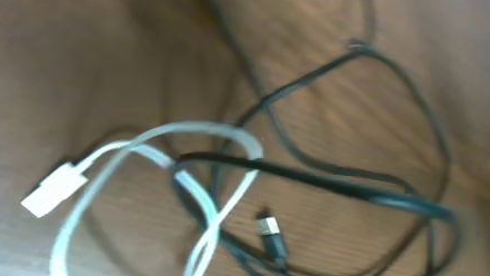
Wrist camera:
Estimate the actual length of the small white plug at column 63, row 181. -> My estimate is 3.0 centimeters.
Give the depth of the small white plug at column 63, row 181 relative to the camera. -> 18.4 centimeters from the camera.
